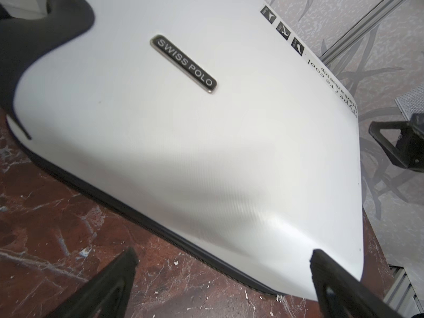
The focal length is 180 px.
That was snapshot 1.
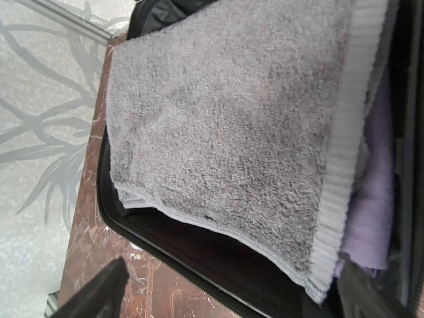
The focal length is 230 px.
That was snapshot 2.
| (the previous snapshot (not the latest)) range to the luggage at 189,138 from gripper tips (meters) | 0.075 |
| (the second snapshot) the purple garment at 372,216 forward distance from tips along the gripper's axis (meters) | 0.042 |
